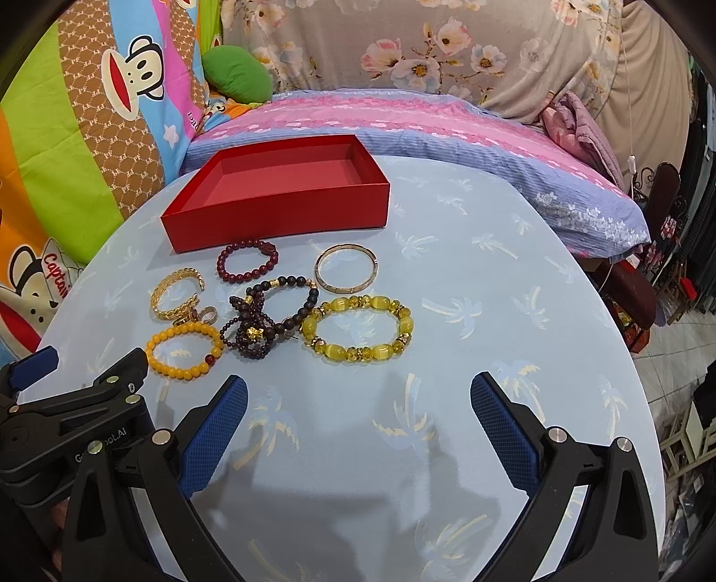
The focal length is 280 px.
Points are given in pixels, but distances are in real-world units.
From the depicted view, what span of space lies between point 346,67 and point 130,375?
1.340m

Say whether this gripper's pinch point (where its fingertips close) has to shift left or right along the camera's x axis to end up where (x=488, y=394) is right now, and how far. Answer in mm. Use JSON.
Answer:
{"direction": "right", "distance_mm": 49}

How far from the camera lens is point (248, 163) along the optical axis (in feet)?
1.336

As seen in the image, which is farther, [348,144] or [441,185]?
[348,144]

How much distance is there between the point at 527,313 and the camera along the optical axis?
0.697 feet

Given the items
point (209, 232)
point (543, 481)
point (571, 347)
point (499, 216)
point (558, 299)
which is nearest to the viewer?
point (543, 481)

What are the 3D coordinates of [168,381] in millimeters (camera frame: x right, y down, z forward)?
(-141, 59, 163)

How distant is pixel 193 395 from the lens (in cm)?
15.8

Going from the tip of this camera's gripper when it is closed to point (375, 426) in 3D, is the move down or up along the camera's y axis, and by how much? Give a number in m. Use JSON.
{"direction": "down", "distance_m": 0.037}

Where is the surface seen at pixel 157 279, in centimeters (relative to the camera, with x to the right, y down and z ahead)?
(-21.1, -2.3, 23.5)

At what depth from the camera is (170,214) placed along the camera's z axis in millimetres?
224

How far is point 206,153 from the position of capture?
19.28 inches

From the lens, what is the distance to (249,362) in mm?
180

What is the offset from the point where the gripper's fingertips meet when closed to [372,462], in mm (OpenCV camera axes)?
(7, 54, 8)

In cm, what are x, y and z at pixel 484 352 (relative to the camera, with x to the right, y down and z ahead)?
(9.2, 3.7, 18.7)

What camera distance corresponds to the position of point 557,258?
272 millimetres

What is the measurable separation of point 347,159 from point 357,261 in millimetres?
283

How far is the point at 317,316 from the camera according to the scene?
0.203 m

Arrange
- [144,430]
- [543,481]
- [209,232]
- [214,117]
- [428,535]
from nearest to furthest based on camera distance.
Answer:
[543,481] → [144,430] → [428,535] → [209,232] → [214,117]

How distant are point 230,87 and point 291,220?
88.0cm

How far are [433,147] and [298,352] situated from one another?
0.490m

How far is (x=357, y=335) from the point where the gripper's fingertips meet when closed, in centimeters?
7.0

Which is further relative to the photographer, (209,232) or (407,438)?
(209,232)

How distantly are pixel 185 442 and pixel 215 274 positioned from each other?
20.7cm

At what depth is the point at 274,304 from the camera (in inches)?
8.49

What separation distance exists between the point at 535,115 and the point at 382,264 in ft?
4.198

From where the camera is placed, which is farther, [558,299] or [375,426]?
[558,299]
